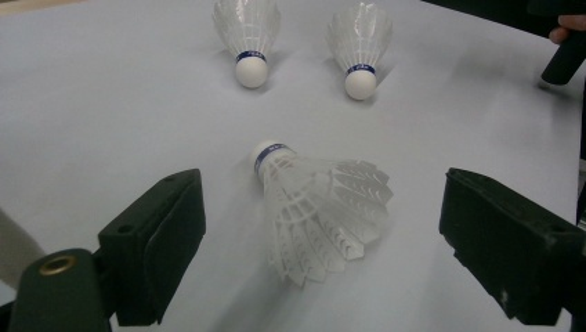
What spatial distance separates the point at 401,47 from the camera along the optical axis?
0.346 meters

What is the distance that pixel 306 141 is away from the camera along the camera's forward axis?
8.43 inches

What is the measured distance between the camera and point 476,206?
0.261ft

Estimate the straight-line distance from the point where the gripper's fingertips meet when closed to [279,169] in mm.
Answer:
46

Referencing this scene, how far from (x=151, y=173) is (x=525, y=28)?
0.587 m

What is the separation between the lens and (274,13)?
10.45 inches

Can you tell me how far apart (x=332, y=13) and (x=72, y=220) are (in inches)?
14.91

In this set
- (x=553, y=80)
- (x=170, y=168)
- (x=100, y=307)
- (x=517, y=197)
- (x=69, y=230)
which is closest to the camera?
(x=100, y=307)

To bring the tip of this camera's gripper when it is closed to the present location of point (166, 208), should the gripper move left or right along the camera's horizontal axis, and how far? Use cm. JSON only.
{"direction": "left", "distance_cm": 4.2}

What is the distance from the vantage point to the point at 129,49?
27.6 cm

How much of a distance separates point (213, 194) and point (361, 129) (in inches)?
4.86

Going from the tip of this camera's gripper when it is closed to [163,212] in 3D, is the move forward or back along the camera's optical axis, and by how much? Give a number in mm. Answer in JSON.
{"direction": "back", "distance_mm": 40}

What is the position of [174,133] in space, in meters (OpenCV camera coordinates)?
(-0.080, -0.022, 0.205)

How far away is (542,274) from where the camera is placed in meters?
0.061

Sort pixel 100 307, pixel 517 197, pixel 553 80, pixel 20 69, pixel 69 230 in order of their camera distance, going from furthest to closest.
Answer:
pixel 553 80 → pixel 20 69 → pixel 69 230 → pixel 517 197 → pixel 100 307

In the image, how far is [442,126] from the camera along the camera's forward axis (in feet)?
0.807

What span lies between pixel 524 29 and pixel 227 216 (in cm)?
56.7

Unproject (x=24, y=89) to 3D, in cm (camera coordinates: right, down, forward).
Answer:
(-19.8, -5.6, 21.9)

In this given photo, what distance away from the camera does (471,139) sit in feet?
0.785

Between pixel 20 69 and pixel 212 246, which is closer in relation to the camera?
pixel 212 246

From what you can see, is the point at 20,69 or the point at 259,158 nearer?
the point at 259,158

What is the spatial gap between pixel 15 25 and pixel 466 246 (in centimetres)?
40.0

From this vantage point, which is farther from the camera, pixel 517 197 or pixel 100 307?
pixel 517 197

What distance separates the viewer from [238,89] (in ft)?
0.823

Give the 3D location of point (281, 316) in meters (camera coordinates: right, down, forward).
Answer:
(-0.005, 0.066, 0.131)

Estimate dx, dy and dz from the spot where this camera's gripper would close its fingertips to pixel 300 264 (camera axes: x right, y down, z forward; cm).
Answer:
(-0.6, 4.3, 3.5)

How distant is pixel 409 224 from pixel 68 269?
0.162m
